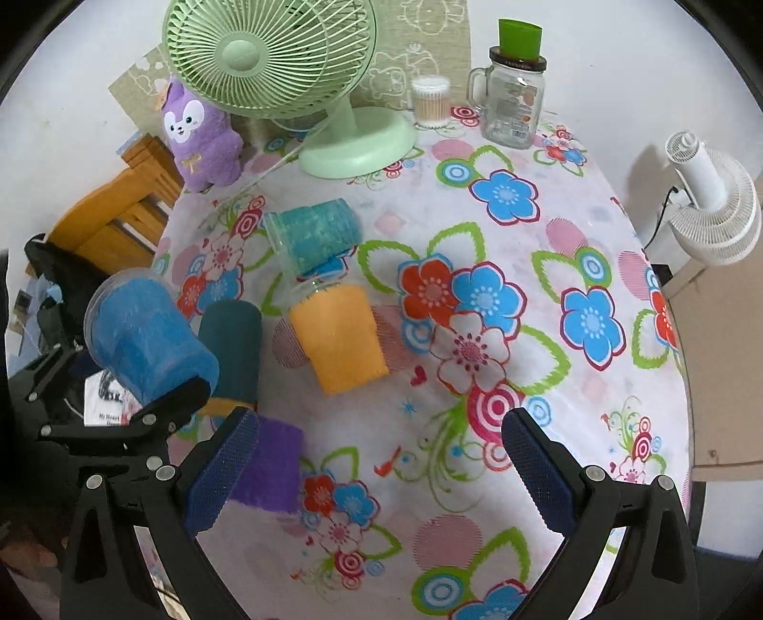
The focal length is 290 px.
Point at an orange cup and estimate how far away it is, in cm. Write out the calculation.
Position in the image: (341, 336)
Edges: (320, 289), (357, 386)
Apparent size = sqrt((357 - 320)^2 + (386 - 289)^2) = 104 px
Actual size: about 7.5 cm
Depth = focal length * actual size / apparent size = 290 * 7.5 / 104 = 20.9 cm
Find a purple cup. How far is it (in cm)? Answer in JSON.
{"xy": [270, 465], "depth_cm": 18.3}
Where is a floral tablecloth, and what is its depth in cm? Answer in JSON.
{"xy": [549, 334], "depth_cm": 23.6}
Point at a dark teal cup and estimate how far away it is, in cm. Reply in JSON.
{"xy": [231, 348], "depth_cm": 23.5}
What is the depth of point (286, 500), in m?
0.166
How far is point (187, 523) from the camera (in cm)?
5.2
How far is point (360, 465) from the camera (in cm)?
22.8
